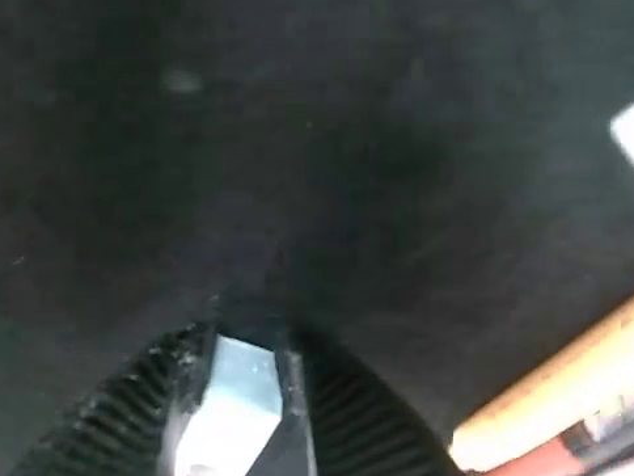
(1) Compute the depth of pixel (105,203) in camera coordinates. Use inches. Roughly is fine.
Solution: about 4 inches
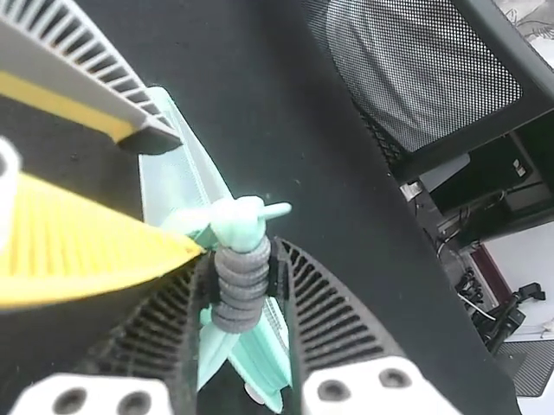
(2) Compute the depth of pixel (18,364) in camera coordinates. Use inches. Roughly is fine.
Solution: about 9 inches
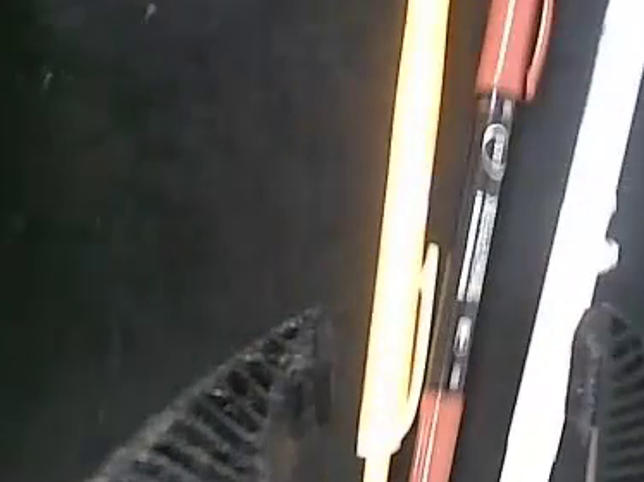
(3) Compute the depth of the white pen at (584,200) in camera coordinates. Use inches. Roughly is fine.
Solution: about 8 inches
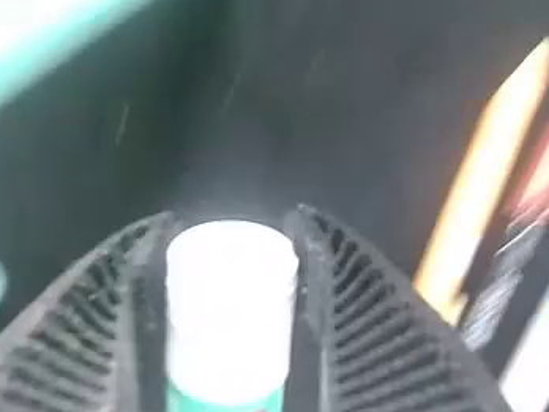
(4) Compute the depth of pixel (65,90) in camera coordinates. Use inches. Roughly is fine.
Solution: about 9 inches
